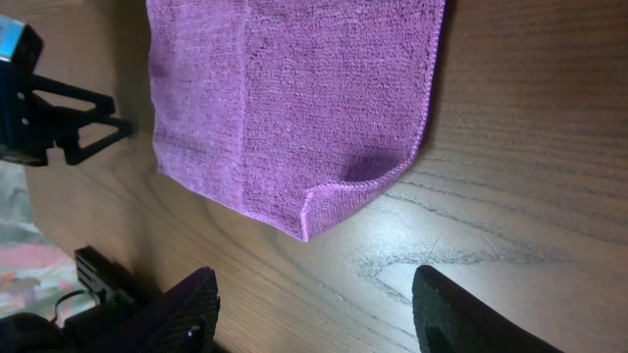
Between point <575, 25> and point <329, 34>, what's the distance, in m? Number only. 0.126
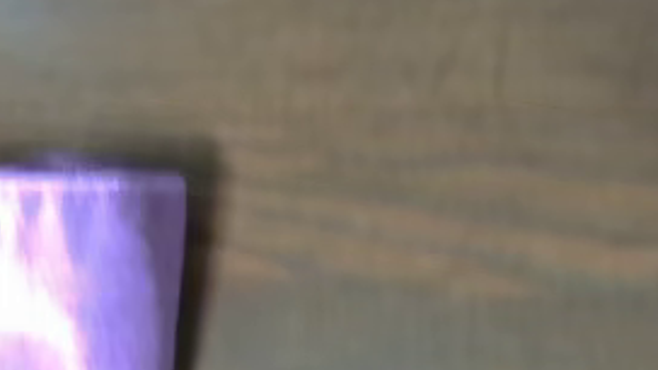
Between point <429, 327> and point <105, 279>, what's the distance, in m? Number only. 0.131
